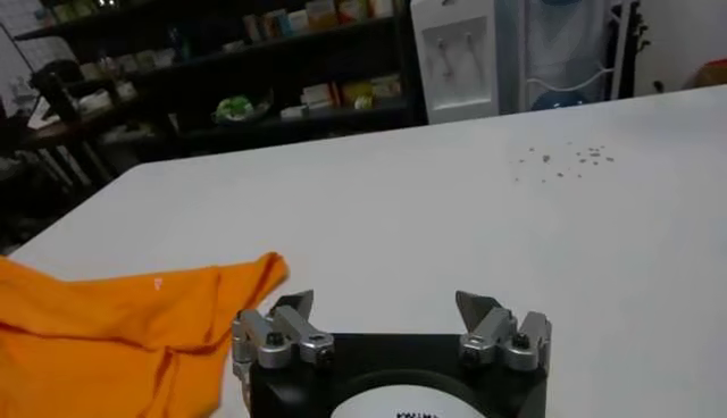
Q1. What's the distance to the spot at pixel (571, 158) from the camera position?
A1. Looks like 46 centimetres.

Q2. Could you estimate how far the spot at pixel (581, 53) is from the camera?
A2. Approximately 164 centimetres.

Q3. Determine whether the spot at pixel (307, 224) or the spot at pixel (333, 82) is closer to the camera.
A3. The spot at pixel (307, 224).

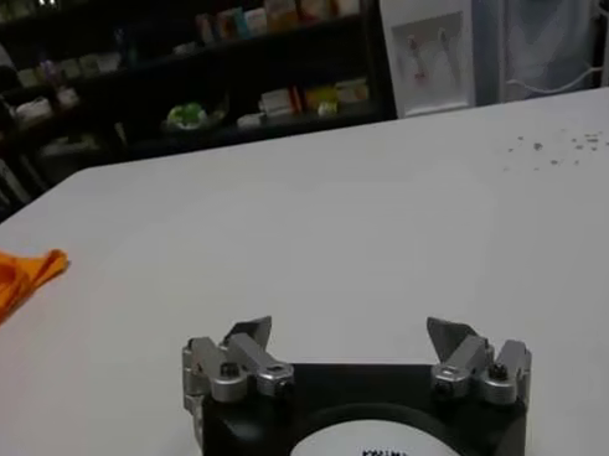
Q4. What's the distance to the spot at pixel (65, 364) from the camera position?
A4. Looks like 38 centimetres.

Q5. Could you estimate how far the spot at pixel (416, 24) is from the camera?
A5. Approximately 137 centimetres.

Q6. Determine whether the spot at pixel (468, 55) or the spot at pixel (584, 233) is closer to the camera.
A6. The spot at pixel (584, 233).

